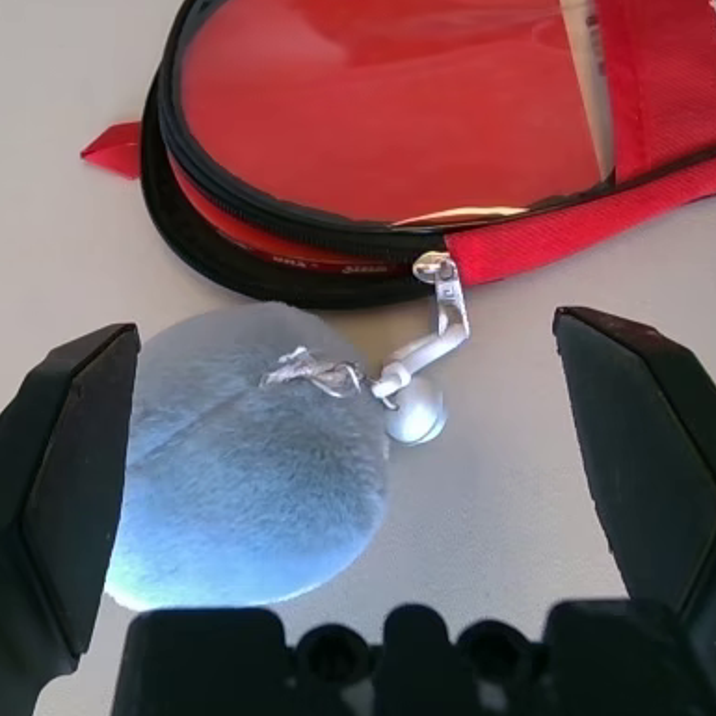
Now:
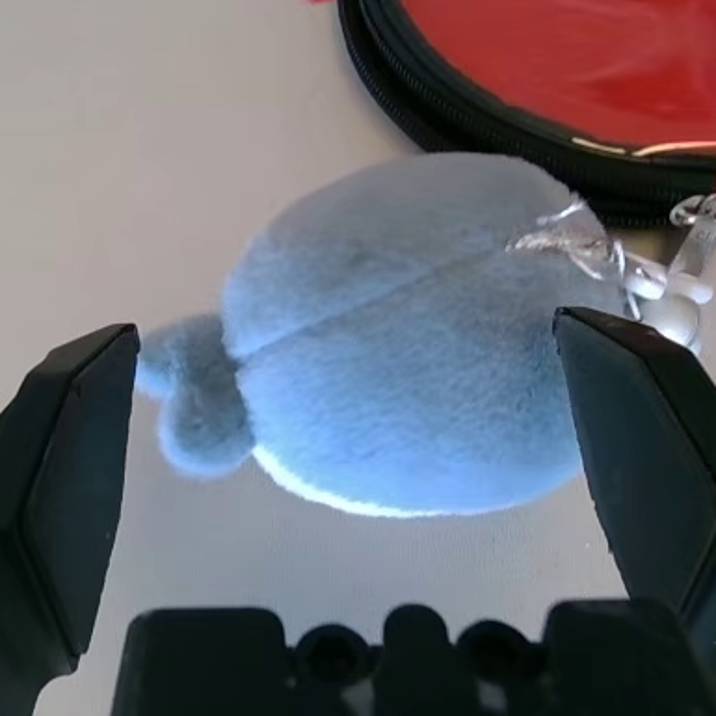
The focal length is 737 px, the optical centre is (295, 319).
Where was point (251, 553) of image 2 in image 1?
hidden
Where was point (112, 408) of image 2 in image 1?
on the gripper
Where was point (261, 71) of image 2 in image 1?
[89, 248]
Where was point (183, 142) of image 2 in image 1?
[28, 320]
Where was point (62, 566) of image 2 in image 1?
on the gripper
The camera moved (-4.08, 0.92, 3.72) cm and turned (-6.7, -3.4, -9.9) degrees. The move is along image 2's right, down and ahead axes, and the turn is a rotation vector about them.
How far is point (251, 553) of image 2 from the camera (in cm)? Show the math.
Same point in image 1: hidden, so can't triangulate
Estimated depth ≈ 18.0 cm
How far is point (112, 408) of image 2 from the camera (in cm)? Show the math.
Same point in image 1: it moves with the camera, so can't triangulate
Estimated depth ≈ 11.1 cm
